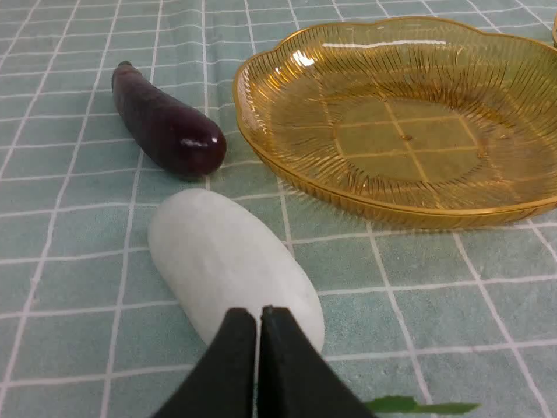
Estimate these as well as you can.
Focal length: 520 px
- 7 inches: is the eggplant at (166,122) farther than that from the camera? Write 1 for yes and 0 for no.
= 1
- how far is it the eggplant at (166,122) to the surface at (533,257)
Use inches. Just the number.
= 8.9
- Checking: how far is the surface at (182,143) from my camera right now, in inches? Just the number.
= 12.5
- What's the range from the camera to the surface at (42,393), in inches? Just the number.
= 9.1
- The surface at (40,108) and the surface at (423,309): which one is nearer to the camera?
= surface at (423,309)
- distance the surface at (233,325) and the surface at (42,393)
Use inches. Just the number.
= 6.8
- Between the surface at (233,325) and the surface at (454,256), what's closest to the camera?
= surface at (233,325)
